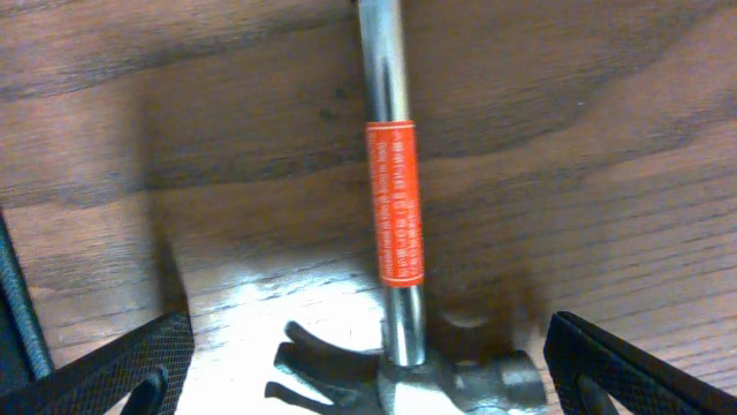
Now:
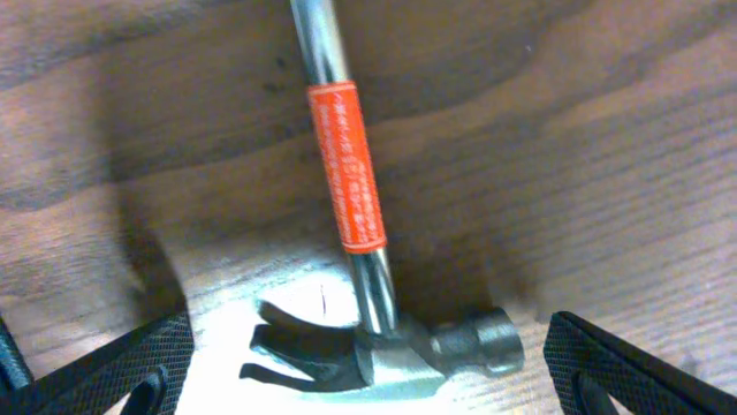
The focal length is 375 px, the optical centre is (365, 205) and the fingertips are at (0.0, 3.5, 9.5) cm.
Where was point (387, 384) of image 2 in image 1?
out of view
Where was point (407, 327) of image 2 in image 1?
[433, 364]
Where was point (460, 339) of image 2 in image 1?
[483, 380]
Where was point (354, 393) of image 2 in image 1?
out of view
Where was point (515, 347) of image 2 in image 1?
[538, 394]
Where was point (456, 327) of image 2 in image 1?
[480, 367]
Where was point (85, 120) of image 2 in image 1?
[143, 128]
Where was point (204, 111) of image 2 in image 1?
[258, 131]
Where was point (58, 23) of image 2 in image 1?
[132, 35]
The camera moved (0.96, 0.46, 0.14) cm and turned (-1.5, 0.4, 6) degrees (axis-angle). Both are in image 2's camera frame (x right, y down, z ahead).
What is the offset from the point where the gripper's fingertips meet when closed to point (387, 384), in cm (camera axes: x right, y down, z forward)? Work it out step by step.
Same point in image 1: out of view, so can't triangulate
Estimated depth: about 9.2 cm
Right of the camera = (x - centre x) * depth / focal length = (387 - 365) * 9.2 / 375 = 0.5 cm
Down from the camera = (y - centre y) * depth / focal length = (384 - 205) * 9.2 / 375 = 4.4 cm
From the fingertips = (right, down, depth) - fingertips = (0.5, 4.4, 9.2) - (0.0, 3.5, 9.5) = (0.5, 0.9, -0.3) cm
Between the fingers? yes
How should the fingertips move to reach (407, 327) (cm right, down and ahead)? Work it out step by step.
Same point in image 1: (433, 364)
Lens distortion: small
Corrected for the turn = (433, 364) rotated by (1.5, -0.4, -6) degrees = (445, 345)
Parallax in x = 445 - 407 = 38 px
Pixels from centre = 445 - 365 = 80 px
Depth = (focal length * move right - pixels from centre * move ahead) / parallax = (375 * 0.96 - 80 * 0.14) / 38 = (360 - 11.2) / 38 = 348.8 / 38 = 9.2 cm
Right of the camera = (x - centre x) * depth / focal length = (407 - 365) * 9.2 / 375 = 1.0 cm
Down from the camera = (y - centre y) * depth / focal length = (327 - 205) * 9.2 / 375 = 3.0 cm
From the fingertips = (right, down, depth) - fingertips = (1.0, 3.0, 9.2) - (0.0, 3.5, 9.5) = (1.0, -0.5, -0.3) cm
Between the fingers? yes
